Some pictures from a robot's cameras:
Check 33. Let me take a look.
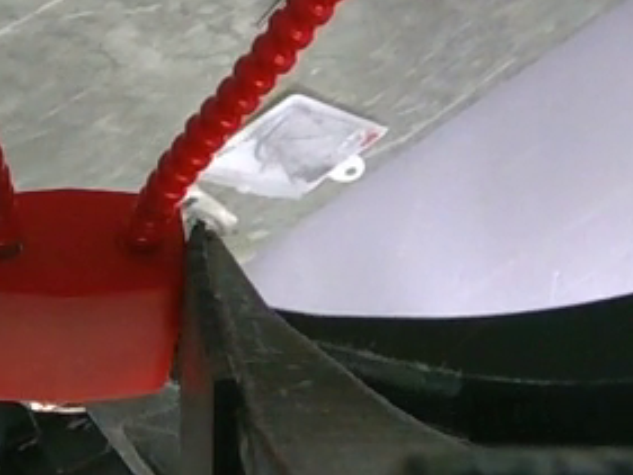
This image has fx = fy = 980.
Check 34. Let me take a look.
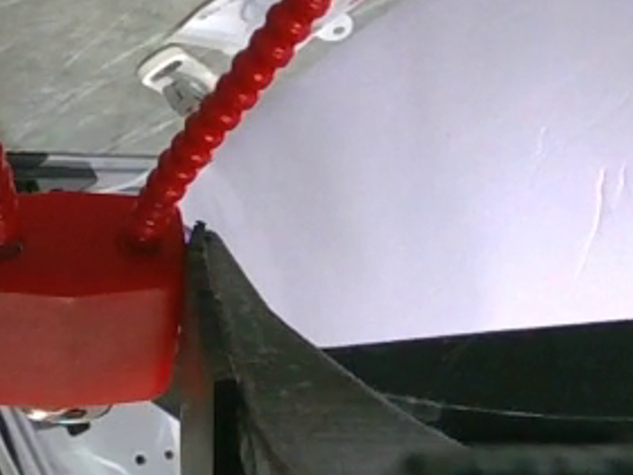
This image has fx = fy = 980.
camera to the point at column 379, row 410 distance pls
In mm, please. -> Around 85 mm
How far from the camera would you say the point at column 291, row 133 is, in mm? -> Around 836 mm
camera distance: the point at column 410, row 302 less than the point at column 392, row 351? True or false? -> False
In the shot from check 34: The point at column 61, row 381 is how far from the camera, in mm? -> Around 135 mm
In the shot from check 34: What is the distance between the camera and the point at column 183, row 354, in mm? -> Around 137 mm
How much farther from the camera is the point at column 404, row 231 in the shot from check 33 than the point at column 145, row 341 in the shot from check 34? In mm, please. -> 699 mm
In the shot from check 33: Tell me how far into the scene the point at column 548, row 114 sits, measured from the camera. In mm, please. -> Around 808 mm
